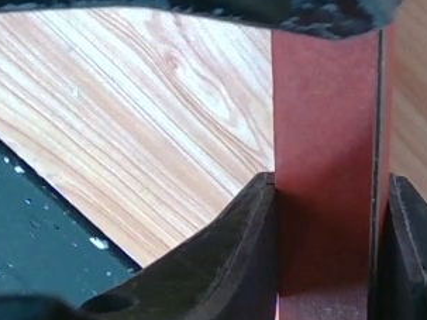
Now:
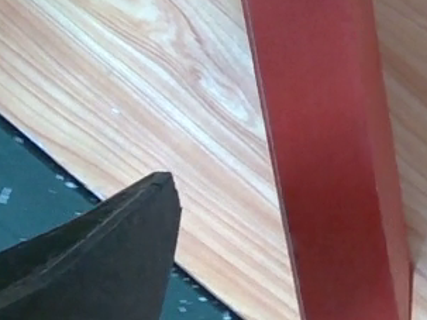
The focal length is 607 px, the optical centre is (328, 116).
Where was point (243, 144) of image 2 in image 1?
[221, 145]
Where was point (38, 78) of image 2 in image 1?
out of view
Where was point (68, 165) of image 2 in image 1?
[16, 147]
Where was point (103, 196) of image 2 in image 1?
[56, 184]
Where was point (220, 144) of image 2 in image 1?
[195, 142]
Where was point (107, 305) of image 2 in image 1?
on the gripper
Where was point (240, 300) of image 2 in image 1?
hidden
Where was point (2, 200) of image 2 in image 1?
out of view
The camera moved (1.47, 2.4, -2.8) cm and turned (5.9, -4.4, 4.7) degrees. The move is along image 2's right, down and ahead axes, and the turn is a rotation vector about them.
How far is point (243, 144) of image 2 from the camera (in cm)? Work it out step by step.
In image 1: (221, 145)
Lens distortion: small
Without the rotation = (221, 145) rotated by (-5.9, 4.4, -4.7) degrees = (273, 214)
Disparity in y = 214 - 144 = 70 px
Pixels from centre = 214 - 116 = 98 px
Depth = (focal length * move down - pixels from centre * move ahead) / disparity = (607 * 2.4 - 98 * (-2.8)) / 70 = (1456.8 - (-274.4)) / 70 = 1731.2 / 70 = 24.7 cm
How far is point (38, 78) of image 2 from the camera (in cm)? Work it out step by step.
In image 1: out of view, so can't triangulate
Depth by eye ~ 26.4 cm
